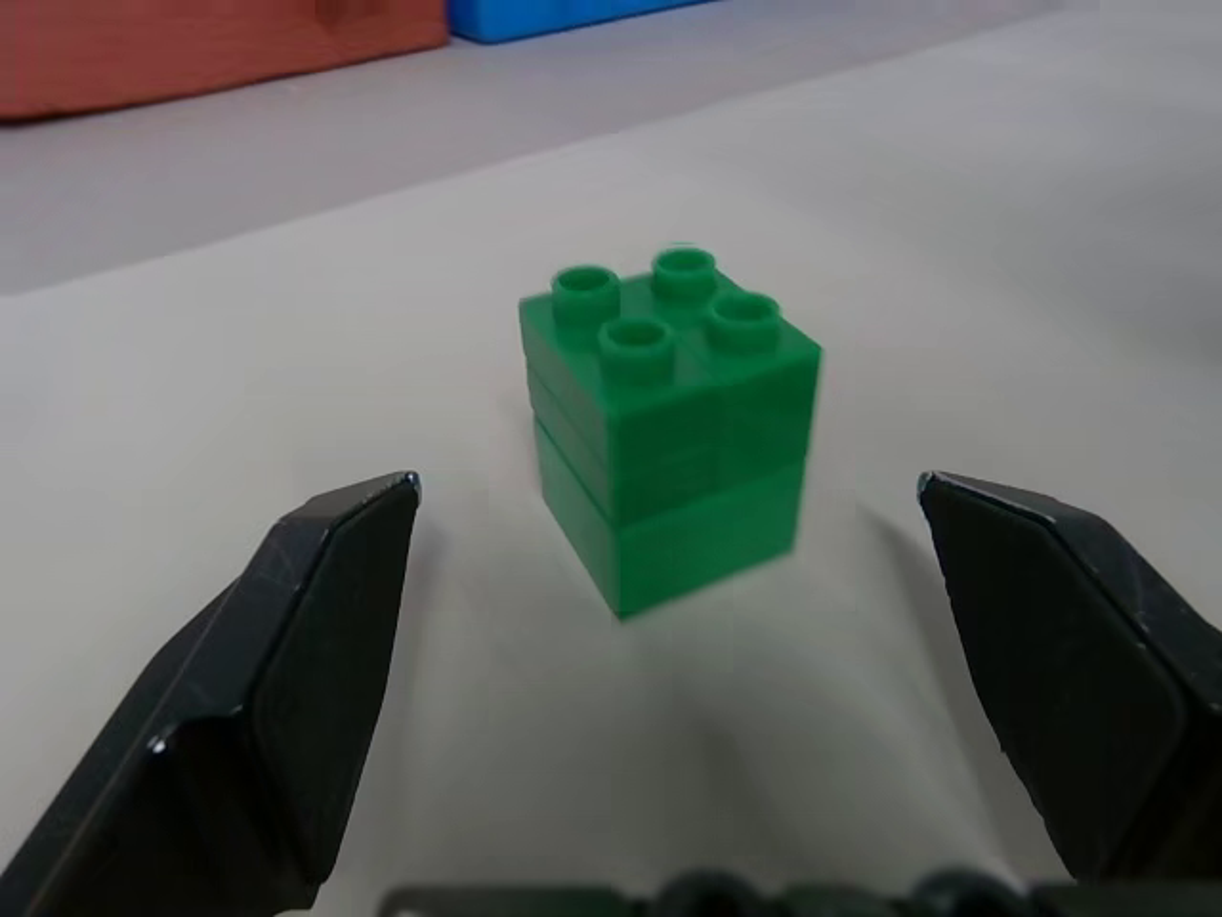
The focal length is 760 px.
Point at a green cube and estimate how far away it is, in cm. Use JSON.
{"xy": [669, 432], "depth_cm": 9.2}
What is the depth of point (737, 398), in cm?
9.3
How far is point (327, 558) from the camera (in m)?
0.073
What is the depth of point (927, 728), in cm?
9.1
